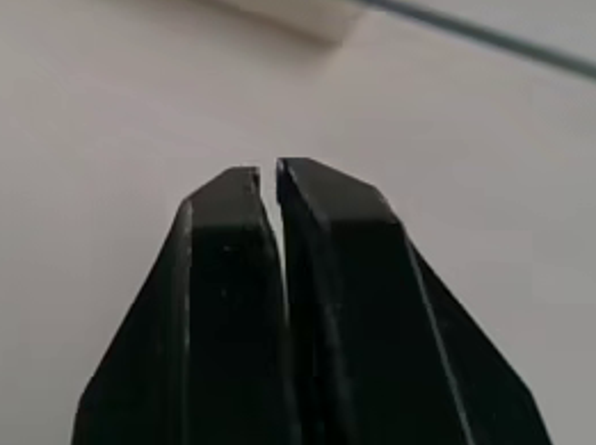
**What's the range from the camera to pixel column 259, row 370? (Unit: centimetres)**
6 cm

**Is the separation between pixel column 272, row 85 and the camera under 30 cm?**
Yes

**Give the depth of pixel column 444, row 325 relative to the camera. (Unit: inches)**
3 in

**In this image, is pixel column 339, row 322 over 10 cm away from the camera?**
No

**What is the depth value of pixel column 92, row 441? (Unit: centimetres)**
6 cm

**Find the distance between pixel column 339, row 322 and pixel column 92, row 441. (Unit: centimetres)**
2 cm

